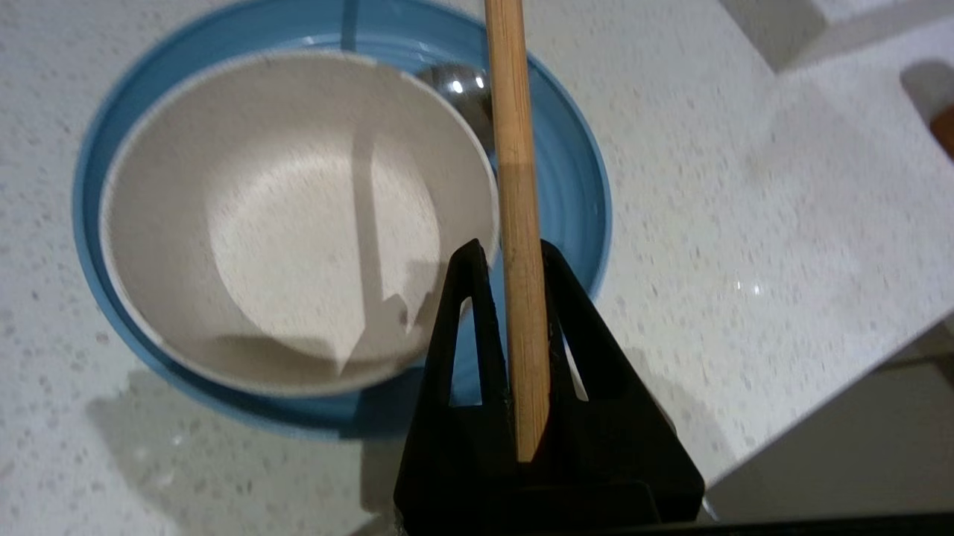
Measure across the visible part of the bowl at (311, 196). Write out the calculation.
Actual size ≈ 11.8 cm
Edges: (182, 365), (406, 73)
Apparent size = sqrt((406 - 182)^2 + (365 - 73)^2) = 368 px
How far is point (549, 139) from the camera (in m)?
0.226
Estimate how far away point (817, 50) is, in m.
0.292
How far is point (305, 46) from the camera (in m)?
0.223
